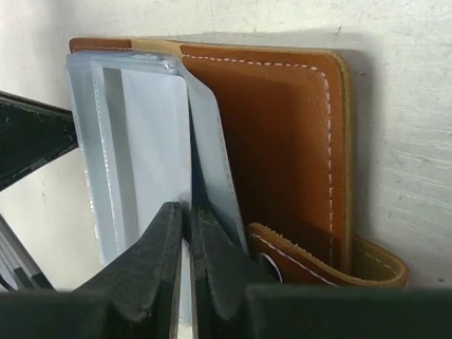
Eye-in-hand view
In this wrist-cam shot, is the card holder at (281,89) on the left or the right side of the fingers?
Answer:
right
